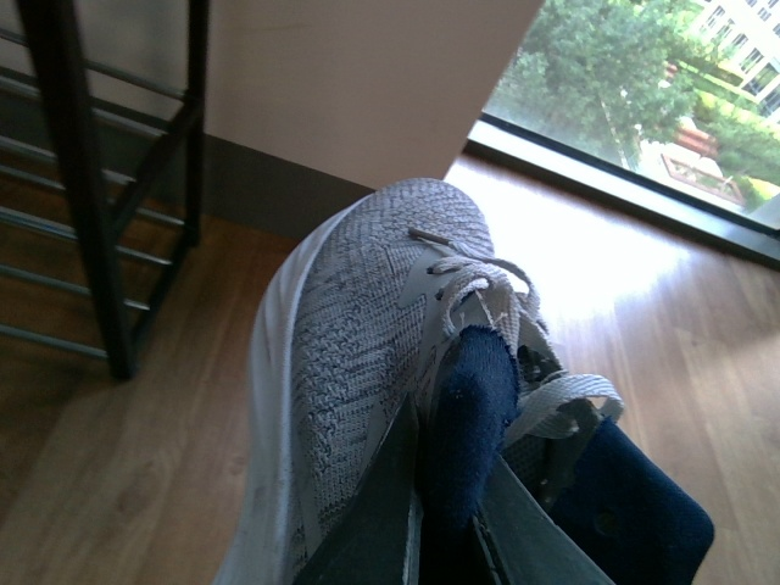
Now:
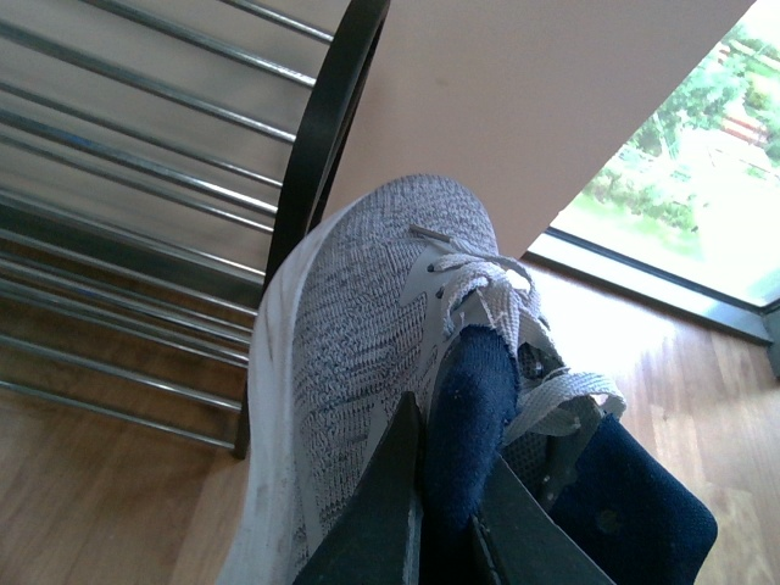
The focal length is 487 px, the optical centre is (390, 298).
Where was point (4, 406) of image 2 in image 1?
out of view
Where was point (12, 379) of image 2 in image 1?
out of view
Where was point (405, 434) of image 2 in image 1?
on the gripper
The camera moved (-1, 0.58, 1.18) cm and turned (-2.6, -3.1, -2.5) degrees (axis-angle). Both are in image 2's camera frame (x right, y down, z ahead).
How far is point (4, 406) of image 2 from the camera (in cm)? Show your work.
Same point in image 1: out of view, so can't triangulate
Depth by eye ≈ 57.6 cm
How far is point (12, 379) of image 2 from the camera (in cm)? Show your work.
Same point in image 1: out of view, so can't triangulate
Depth by eye ≈ 59.5 cm
